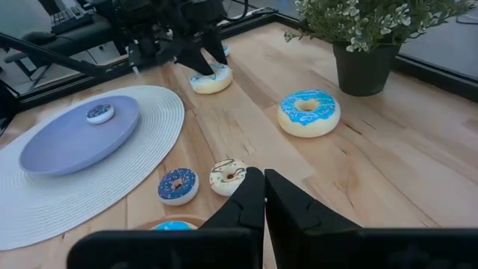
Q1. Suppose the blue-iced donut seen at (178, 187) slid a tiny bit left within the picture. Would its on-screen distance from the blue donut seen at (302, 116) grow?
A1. yes

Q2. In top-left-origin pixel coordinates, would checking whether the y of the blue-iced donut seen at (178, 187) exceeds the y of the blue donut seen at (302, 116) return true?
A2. yes

